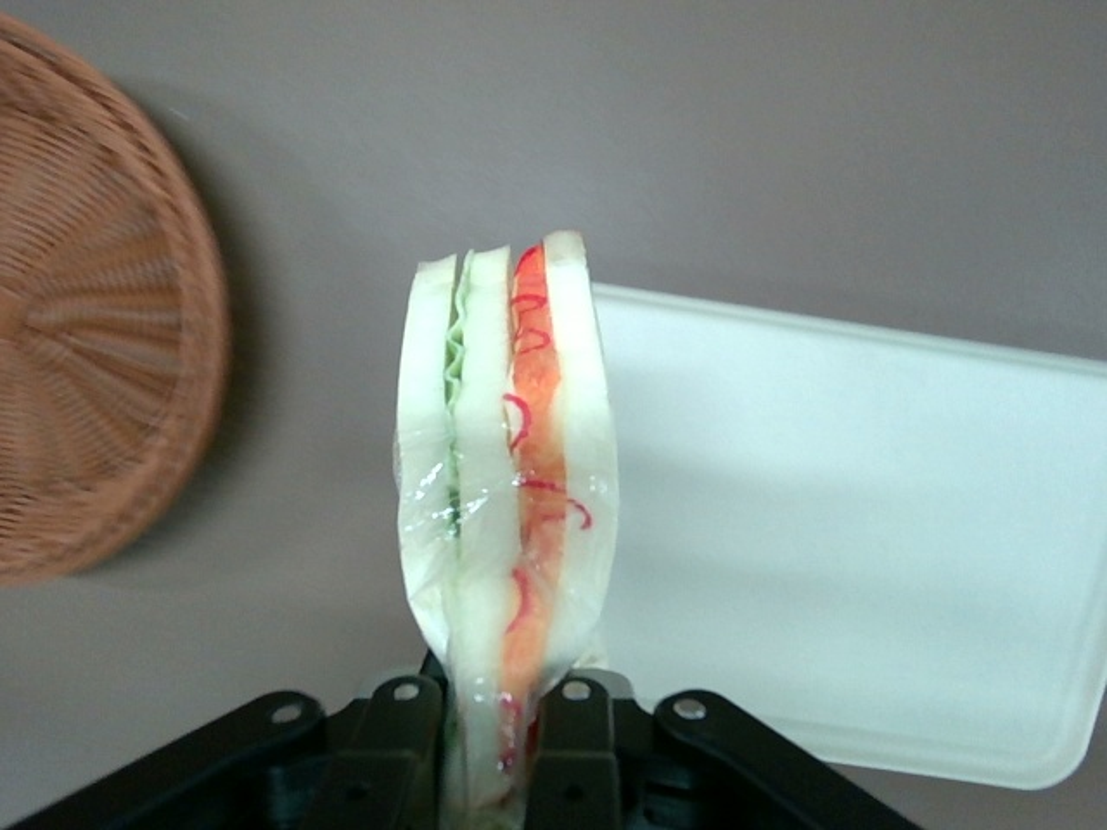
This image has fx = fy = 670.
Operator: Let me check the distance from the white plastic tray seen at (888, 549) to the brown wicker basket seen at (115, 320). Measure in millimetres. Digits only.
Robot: 467
